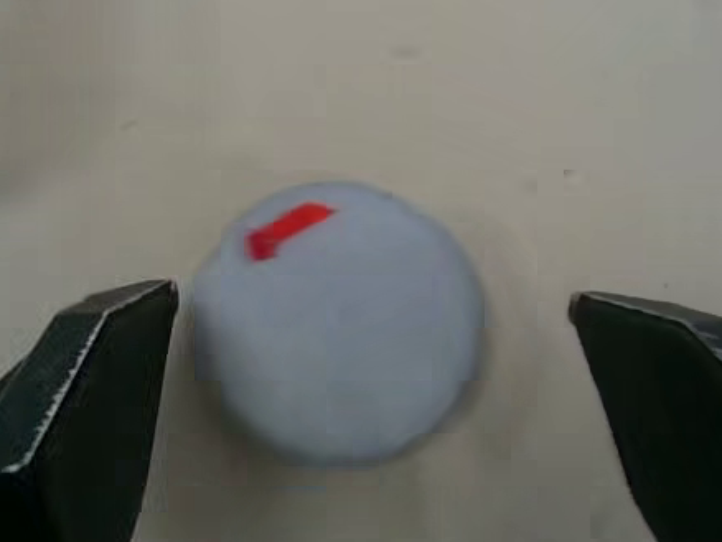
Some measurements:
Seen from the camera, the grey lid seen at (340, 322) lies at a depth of 94 millimeters.
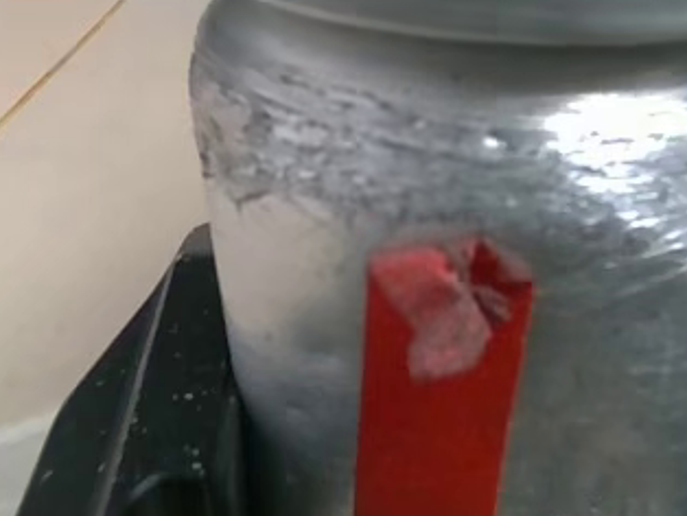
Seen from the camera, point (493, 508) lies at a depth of 60 millimeters.
